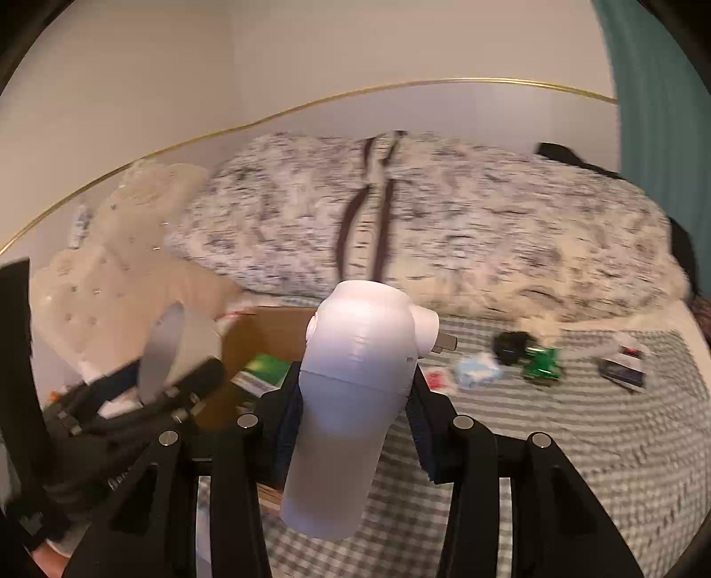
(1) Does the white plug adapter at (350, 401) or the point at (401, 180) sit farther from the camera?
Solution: point at (401, 180)
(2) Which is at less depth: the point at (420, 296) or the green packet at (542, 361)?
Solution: green packet at (542, 361)
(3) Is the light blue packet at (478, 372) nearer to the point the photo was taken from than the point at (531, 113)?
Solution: yes
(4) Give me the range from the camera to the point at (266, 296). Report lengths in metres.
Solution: 0.734
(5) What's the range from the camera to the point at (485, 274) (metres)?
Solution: 0.494
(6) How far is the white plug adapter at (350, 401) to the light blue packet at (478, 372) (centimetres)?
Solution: 38.7
